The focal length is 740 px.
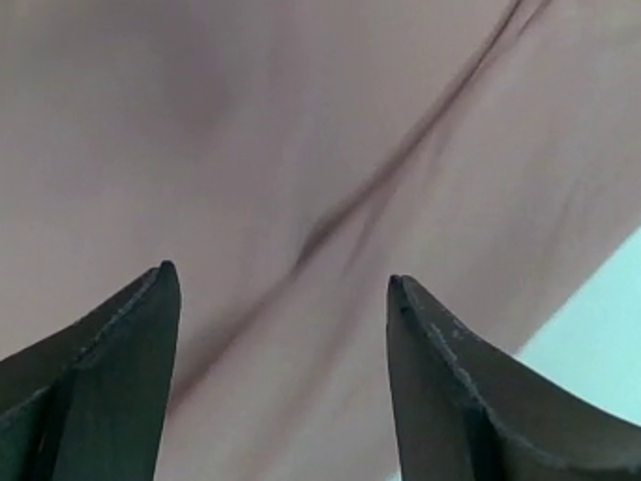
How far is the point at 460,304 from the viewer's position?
0.901ft

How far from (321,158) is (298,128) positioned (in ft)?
0.042

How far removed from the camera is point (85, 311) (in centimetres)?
23.0

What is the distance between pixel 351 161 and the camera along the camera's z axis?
0.244 meters

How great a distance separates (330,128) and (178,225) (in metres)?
0.058

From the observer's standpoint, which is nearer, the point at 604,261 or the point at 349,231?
the point at 349,231

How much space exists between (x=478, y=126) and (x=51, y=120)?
13.9 centimetres

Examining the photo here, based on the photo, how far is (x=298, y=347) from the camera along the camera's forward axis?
0.259 meters

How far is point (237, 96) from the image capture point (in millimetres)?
226

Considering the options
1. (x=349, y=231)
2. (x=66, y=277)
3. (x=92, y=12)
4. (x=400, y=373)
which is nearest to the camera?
(x=400, y=373)

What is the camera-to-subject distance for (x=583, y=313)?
0.991 feet

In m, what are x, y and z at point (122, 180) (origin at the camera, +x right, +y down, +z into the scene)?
(-0.060, -0.018, 0.222)

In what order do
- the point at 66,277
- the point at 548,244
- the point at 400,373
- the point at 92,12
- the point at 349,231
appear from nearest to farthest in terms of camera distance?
the point at 400,373 < the point at 92,12 < the point at 66,277 < the point at 349,231 < the point at 548,244

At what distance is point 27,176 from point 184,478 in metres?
0.118

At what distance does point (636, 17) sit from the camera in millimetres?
260

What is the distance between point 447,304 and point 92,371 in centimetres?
19.4

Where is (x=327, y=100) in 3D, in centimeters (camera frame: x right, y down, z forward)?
(0.2, -4.6, 23.6)

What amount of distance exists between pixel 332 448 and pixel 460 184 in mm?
108

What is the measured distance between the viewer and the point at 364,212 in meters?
0.251

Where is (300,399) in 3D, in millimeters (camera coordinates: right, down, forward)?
(-7, 57, 266)

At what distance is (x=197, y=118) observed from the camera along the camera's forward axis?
0.735 feet

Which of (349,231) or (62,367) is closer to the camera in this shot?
(62,367)

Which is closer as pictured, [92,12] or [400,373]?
[400,373]
